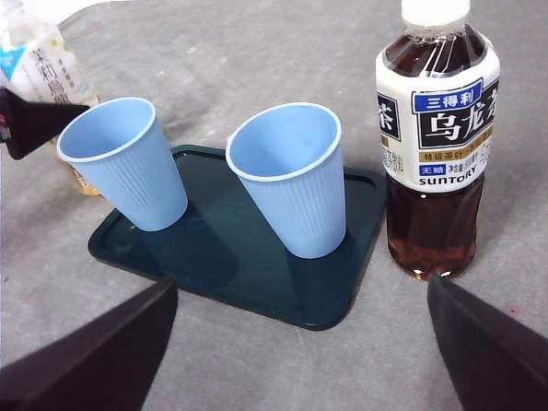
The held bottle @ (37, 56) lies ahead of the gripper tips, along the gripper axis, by 0.26 m.
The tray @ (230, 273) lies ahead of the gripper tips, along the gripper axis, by 0.20 m.
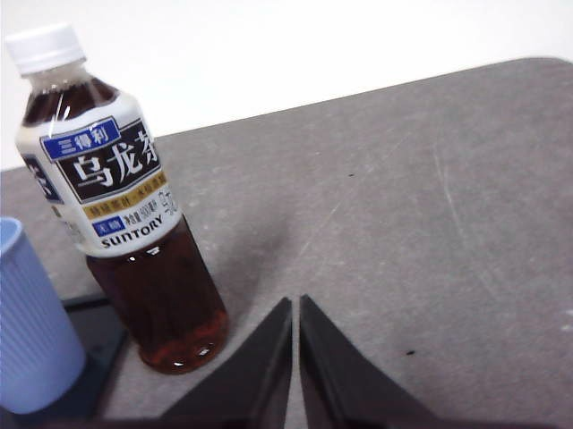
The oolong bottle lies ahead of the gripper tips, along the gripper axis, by 0.09 m.
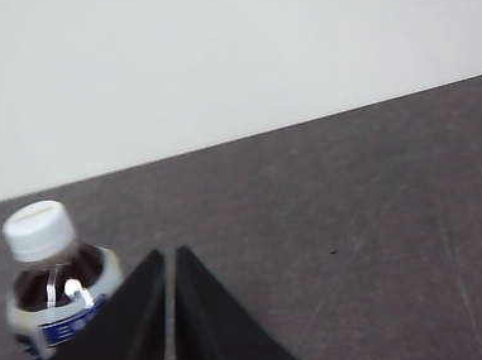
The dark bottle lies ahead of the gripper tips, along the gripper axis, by 0.12 m.
